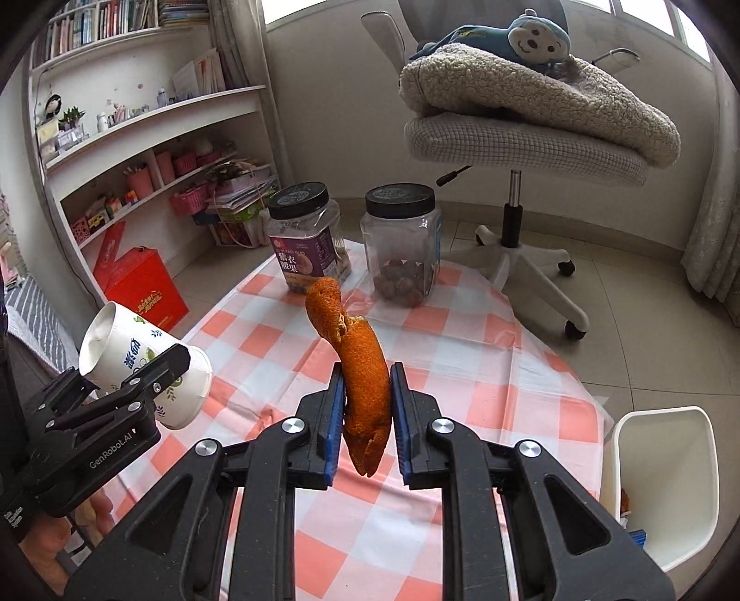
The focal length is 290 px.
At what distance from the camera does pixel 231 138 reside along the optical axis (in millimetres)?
1171

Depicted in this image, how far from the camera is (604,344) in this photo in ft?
1.902

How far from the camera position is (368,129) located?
106.1cm

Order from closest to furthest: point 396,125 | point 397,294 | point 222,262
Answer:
point 397,294, point 396,125, point 222,262

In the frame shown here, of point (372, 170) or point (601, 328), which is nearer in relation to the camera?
point (601, 328)

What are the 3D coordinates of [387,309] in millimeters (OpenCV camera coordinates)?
(25, 11, 417)

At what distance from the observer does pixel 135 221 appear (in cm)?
92.7

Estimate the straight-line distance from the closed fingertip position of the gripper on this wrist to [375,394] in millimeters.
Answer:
24

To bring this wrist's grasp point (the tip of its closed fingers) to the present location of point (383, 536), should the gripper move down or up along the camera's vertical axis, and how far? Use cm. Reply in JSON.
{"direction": "down", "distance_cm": 17.2}

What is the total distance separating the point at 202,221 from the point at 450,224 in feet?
3.940

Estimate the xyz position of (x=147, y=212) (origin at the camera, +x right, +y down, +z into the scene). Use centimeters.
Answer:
(-104.2, -41.8, 98.1)

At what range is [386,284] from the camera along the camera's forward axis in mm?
421

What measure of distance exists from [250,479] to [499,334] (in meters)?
0.352

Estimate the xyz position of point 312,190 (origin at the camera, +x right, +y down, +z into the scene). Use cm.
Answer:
(-8.5, -16.4, 39.0)

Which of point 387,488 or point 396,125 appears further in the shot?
point 396,125

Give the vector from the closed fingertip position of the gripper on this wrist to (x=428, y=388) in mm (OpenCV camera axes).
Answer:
(65, 62, 180)

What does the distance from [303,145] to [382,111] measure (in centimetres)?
42.3

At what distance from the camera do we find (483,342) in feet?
1.122

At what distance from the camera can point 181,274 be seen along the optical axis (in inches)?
47.60

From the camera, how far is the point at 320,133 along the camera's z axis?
1133mm

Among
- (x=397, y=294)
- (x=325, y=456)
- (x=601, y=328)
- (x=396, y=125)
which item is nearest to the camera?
(x=325, y=456)

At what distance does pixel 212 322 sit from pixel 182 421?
341 mm

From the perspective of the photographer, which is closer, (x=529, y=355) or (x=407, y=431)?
(x=407, y=431)

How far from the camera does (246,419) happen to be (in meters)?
0.301

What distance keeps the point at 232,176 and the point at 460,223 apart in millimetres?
1025

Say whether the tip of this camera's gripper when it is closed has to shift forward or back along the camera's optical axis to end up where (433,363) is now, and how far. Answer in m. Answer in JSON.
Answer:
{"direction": "forward", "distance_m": 0.204}

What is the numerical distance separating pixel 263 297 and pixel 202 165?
3.454ft
